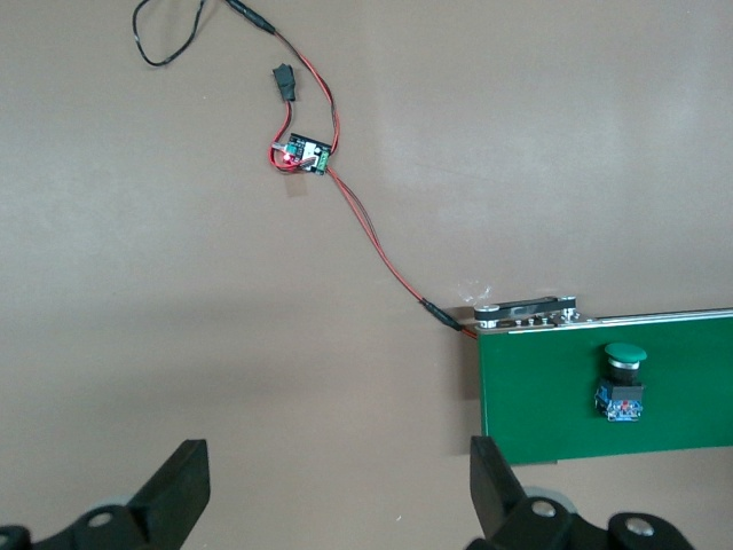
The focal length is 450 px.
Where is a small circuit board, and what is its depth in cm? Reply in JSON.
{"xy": [301, 148], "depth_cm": 50.2}
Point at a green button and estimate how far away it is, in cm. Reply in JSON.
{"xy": [622, 352], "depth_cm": 46.4}
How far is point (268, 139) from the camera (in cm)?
50.8
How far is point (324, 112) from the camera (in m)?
0.51
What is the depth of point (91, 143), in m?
0.50
